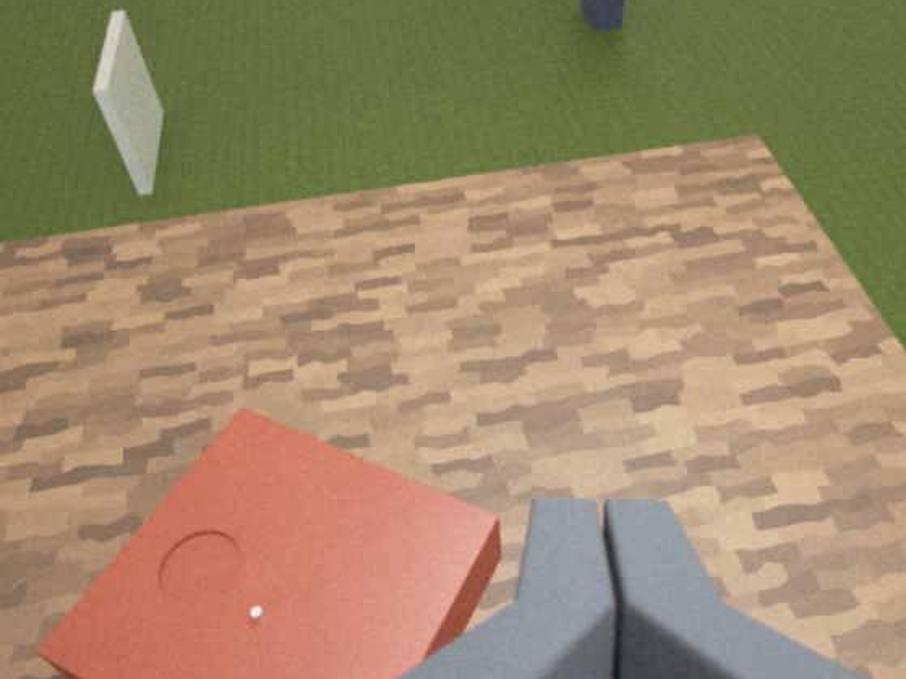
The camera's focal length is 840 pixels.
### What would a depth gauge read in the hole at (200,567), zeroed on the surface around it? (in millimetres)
3

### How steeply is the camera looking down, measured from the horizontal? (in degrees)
49

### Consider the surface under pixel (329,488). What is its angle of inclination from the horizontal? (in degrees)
0

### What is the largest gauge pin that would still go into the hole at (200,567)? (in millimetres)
39

